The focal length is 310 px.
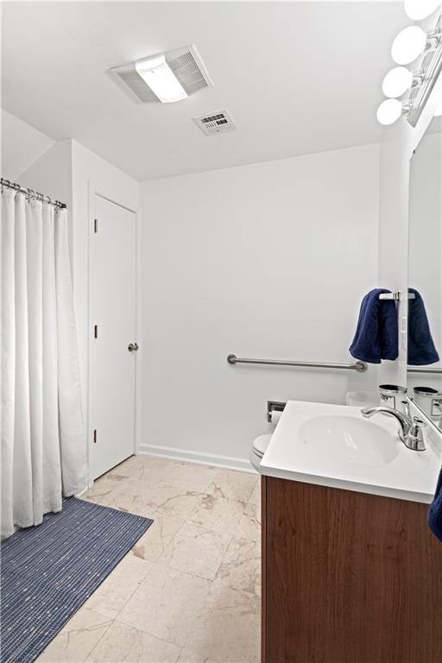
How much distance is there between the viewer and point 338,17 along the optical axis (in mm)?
1180

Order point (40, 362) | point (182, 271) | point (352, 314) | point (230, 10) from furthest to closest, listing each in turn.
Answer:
point (182, 271) → point (352, 314) → point (40, 362) → point (230, 10)

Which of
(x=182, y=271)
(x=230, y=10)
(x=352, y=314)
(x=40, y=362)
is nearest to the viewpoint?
(x=230, y=10)

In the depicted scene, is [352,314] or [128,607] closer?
[128,607]

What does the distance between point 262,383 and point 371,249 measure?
3.97ft

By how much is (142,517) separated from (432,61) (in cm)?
254

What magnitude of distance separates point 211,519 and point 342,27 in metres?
2.47

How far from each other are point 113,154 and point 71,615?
2598 millimetres

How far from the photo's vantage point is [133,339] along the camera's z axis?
8.77ft

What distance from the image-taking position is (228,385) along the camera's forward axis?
2467 mm

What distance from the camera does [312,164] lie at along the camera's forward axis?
2189mm

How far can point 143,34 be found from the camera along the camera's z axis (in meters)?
1.24

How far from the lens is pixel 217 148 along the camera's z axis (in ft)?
7.03

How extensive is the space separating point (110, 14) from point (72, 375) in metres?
1.78

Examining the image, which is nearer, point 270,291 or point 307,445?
point 307,445

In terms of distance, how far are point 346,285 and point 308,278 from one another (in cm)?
26

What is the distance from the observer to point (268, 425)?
238cm

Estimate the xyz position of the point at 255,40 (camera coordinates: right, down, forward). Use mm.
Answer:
(143, -1194, 1278)

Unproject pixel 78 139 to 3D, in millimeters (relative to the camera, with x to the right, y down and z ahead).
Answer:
(-926, -1245, 2021)

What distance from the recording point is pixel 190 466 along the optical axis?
253cm

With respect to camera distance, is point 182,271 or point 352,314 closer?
point 352,314

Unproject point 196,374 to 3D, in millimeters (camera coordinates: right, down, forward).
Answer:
(-202, 350, 2557)

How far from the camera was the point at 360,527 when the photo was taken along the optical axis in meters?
0.81
